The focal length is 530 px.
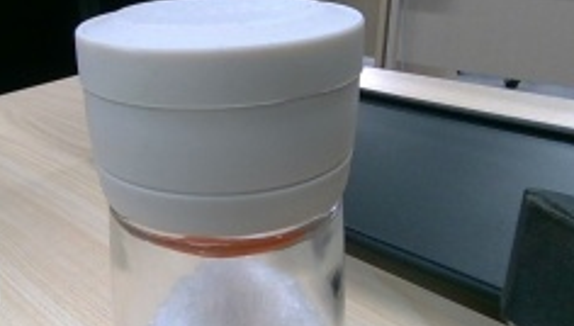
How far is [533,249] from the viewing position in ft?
0.311

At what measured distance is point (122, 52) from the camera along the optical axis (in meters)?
0.088

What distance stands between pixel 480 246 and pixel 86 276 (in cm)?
20.9

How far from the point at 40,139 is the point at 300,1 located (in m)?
0.392

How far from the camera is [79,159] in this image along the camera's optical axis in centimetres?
41.0

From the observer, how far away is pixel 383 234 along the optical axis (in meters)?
0.305

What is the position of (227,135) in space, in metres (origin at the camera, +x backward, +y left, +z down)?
(-0.093, 0.011, -0.005)

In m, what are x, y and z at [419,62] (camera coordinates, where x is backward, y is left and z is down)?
(-1.804, -0.416, -0.326)

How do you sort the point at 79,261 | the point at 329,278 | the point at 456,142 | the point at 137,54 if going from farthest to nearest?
1. the point at 456,142
2. the point at 79,261
3. the point at 329,278
4. the point at 137,54

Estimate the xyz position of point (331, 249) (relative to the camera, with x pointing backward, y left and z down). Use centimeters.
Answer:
(-12.2, -1.0, 1.9)

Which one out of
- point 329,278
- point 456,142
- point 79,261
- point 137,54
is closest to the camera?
point 137,54

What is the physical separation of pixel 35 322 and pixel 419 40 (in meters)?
1.690

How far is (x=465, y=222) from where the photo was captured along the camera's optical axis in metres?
0.318

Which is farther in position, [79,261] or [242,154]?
[79,261]

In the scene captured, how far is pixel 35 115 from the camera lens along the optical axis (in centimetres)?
50.0

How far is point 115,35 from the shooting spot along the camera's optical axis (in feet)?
0.304

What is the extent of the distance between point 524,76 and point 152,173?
1725 mm

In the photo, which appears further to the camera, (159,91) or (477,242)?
(477,242)

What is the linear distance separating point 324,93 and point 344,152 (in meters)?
0.016

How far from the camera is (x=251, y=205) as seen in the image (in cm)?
10.0

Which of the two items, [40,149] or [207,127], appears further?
[40,149]

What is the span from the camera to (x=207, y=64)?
87mm

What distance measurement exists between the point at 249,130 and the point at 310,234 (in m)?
0.031
